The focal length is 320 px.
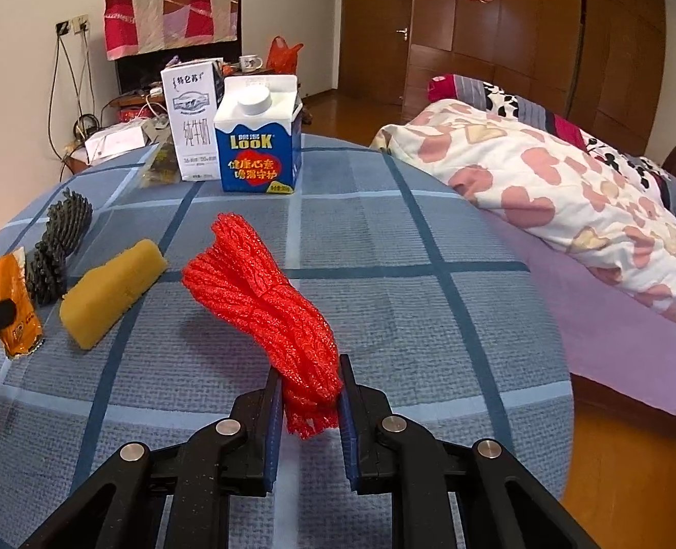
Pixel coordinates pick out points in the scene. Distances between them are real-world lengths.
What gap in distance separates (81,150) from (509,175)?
1532 millimetres

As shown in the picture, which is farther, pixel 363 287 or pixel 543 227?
pixel 543 227

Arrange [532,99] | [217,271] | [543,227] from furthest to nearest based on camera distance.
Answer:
[532,99], [543,227], [217,271]

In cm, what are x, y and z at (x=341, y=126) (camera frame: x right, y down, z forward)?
(5.6, -127.5, 253.2)

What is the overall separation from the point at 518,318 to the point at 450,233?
0.310ft

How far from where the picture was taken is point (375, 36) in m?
2.88

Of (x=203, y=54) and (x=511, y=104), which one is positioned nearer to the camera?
(x=511, y=104)

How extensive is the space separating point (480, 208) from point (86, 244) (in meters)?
0.64

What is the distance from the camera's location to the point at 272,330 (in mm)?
114

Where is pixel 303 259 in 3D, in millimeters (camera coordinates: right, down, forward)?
(-24, -10, 223)

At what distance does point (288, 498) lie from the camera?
109mm

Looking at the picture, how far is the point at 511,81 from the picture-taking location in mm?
2230

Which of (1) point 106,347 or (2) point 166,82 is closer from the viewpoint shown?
(1) point 106,347

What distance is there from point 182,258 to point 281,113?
15.0cm

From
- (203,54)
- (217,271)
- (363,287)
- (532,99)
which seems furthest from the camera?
(532,99)

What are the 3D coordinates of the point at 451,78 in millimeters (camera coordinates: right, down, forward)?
(560, -924, 1220)

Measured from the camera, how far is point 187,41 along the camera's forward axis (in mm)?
1181

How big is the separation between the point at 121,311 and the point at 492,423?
0.749ft

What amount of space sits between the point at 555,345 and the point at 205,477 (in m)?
0.21

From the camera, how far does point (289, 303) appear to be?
0.395ft

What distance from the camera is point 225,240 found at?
14.2cm

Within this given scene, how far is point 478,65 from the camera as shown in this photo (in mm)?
2280

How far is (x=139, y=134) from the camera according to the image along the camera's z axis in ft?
2.87
